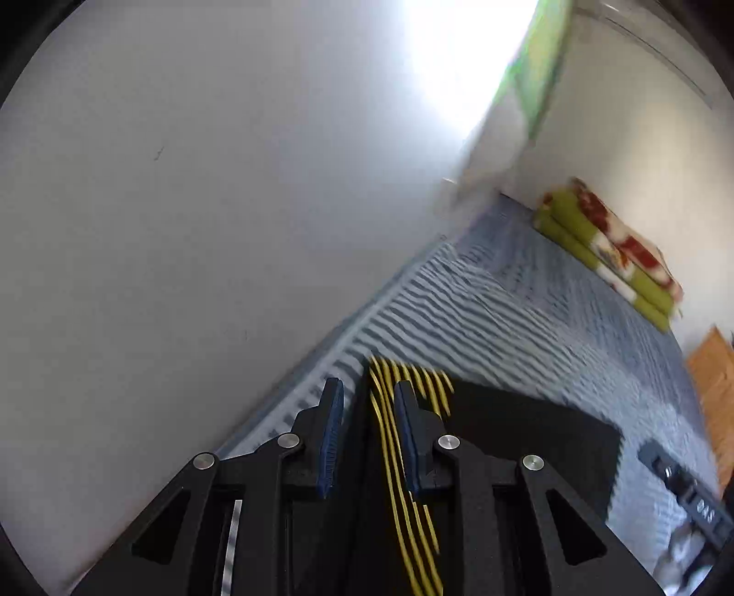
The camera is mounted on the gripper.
Tell me which of the spot at pixel [502, 234] and the spot at pixel [595, 190] sits nearer to the lens.
=> the spot at pixel [502, 234]
I'm trying to figure out if the spot at pixel [560, 277] or the spot at pixel [534, 206] is closer to the camera. Which?
=> the spot at pixel [560, 277]
What's the camera depth reading for the spot at pixel [573, 201]?
=> 875 millimeters
camera to the spot at pixel [484, 285] distance pls
=> 478 millimeters
